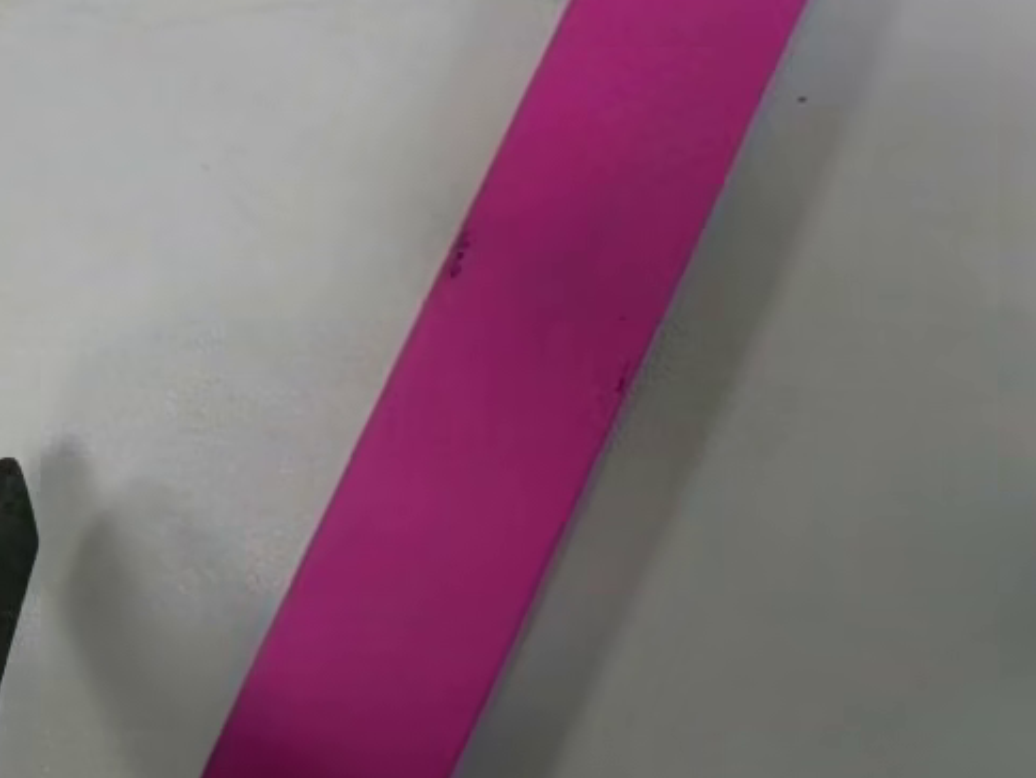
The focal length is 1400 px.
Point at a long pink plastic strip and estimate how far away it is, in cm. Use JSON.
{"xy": [445, 518], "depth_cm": 13.0}
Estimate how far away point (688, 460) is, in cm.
13.7
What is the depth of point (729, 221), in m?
0.140
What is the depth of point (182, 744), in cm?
13.4
